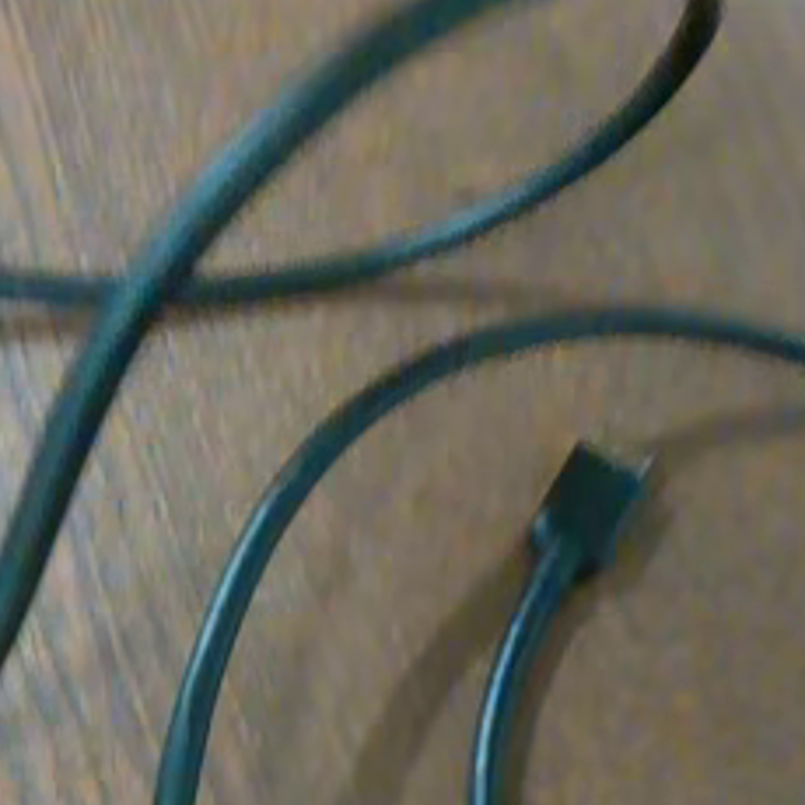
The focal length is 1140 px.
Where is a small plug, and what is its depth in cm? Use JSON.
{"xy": [593, 495], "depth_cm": 21.1}
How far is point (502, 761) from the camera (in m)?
0.20
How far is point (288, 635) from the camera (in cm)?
19.8
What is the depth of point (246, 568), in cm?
19.8
